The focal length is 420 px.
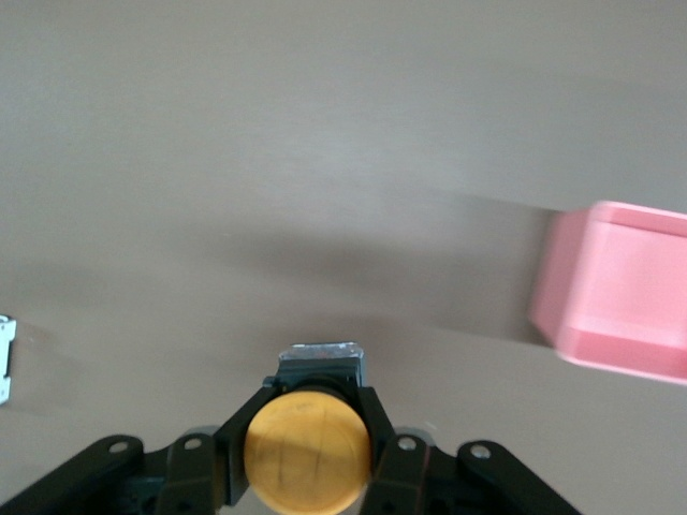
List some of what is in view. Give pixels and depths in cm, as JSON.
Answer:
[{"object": "pink box", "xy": [623, 305], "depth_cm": 33.9}, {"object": "yellow button", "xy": [307, 450], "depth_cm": 12.4}]

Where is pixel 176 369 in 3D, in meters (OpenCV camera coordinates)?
(-0.146, 0.095, 0.355)

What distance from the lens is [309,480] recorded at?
0.124 meters

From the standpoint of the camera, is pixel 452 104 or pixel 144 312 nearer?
pixel 452 104

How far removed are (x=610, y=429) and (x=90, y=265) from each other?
0.465m

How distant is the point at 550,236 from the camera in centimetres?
33.5

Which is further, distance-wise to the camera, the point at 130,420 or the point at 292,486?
the point at 130,420

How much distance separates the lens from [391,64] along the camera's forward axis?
319 mm

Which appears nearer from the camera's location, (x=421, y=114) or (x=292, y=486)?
(x=292, y=486)

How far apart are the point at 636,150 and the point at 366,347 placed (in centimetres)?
26.6

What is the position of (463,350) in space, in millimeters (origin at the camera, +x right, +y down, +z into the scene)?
(98, 77, 349)

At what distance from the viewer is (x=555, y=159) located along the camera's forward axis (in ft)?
1.071

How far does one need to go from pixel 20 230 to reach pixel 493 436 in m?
0.436

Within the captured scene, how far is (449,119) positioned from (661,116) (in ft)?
0.542

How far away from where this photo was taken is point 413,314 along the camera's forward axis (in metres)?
0.345

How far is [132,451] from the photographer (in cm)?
10.7

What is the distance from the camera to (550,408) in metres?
0.355

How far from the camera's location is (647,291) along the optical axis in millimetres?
337
